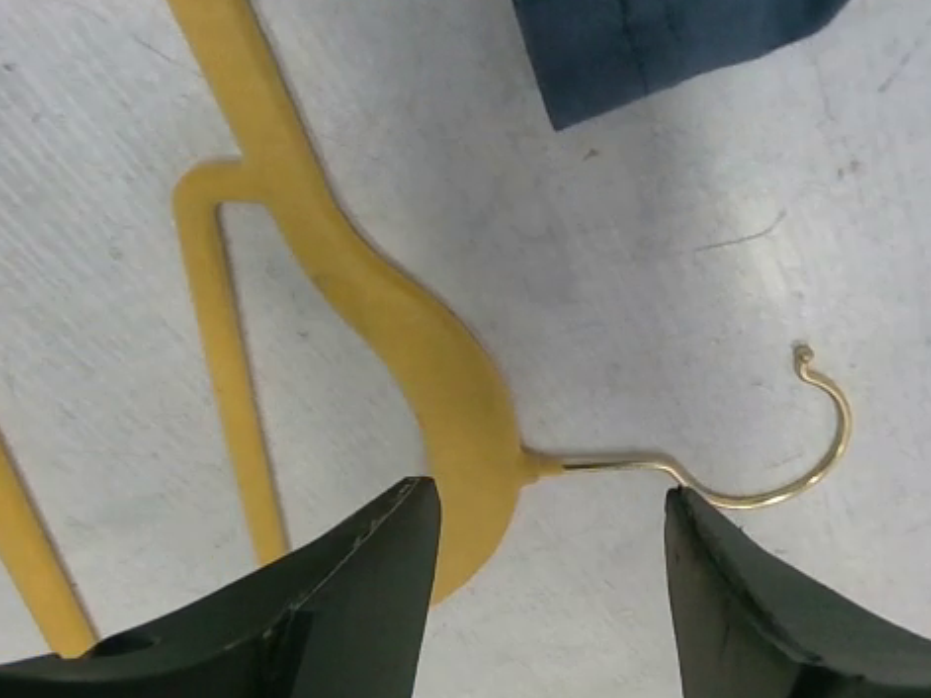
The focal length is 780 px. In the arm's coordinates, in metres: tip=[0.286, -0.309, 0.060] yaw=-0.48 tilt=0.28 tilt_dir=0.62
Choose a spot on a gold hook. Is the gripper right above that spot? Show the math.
Gold hook: at (631, 461)
Spot straight below the gripper: (530, 370)
Offset right in the picture ≈ 0.025 m
Offset up in the picture ≈ -0.031 m
Picture right, in the arm's axes = (cos(yaw), sin(yaw)) = (cos(-0.48), sin(-0.48)) = (0.887, -0.462)
Picture up, in the arm's axes = (-sin(yaw), cos(yaw)) = (0.462, 0.887)
Move = offset right × picture right + offset up × picture up = 0.025 × (0.887, -0.462) + (-0.031) × (0.462, 0.887) = (0.008, -0.039) m
Goal = tip + move = (0.286, -0.309) + (0.008, -0.039) = (0.294, -0.348) m
Distance to move = √(0.008² + (-0.039)²) = 0.040 m
Lined up (within 0.02 m)? 0.040 ≥ 0.02, so no
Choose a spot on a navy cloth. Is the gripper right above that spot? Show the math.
Navy cloth: at (627, 6)
Spot straight below the gripper: (530, 370)
Offset right in the picture ≈ 0.017 m
Offset up in the picture ≈ 0.080 m
Picture right, in the arm's axes = (cos(yaw), sin(yaw)) = (cos(-0.48), sin(-0.48)) = (0.887, -0.462)
Picture up, in the arm's axes = (-sin(yaw), cos(yaw)) = (0.462, 0.887)
Move = offset right × picture right + offset up × picture up = 0.017 × (0.887, -0.462) + 0.080 × (0.462, 0.887) = (0.052, 0.063) m
Goal = tip + move = (0.286, -0.309) + (0.052, 0.063) = (0.338, -0.246) m
Distance to move = √(0.052² + 0.063²) = 0.082 m
Lined up (within 0.02 m)? 0.082 ≥ 0.02, so no
